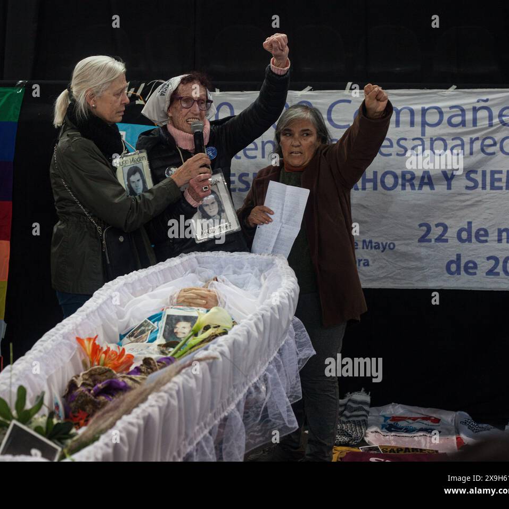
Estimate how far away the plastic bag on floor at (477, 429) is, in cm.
414.5
